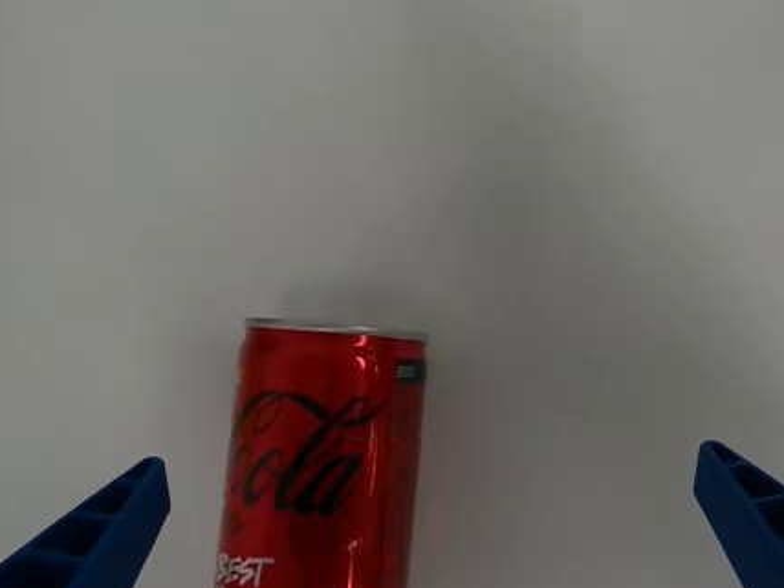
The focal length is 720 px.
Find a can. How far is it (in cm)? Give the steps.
Pixel: (312, 565)
Edge pixels: (221, 532), (409, 549)
Size in pixels = √((409 − 221)² + (549 − 532)²) = 189 px
True size ≈ 5.1 cm
Depth = focal length × true size ÷ size in pixels = 720 × 5.1 ÷ 189 = 19.4 cm
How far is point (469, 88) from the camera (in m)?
0.239
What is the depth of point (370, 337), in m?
0.187
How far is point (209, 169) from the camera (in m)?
0.254
